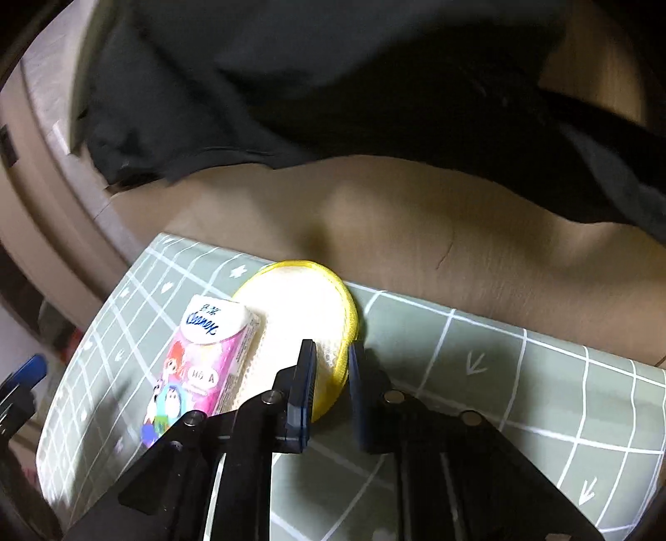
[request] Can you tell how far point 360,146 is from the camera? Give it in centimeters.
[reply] 9.0 centimetres.
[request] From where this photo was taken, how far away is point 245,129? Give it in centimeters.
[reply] 9.1 centimetres.
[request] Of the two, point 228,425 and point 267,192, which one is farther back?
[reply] Point 267,192.
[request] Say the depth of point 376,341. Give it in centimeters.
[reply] 13.8 centimetres.
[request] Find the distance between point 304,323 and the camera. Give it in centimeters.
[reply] 13.0 centimetres.
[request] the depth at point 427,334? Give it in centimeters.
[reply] 13.0 centimetres.
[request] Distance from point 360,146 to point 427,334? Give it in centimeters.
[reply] 9.9 centimetres.
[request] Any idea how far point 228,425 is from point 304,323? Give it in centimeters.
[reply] 7.1 centimetres.
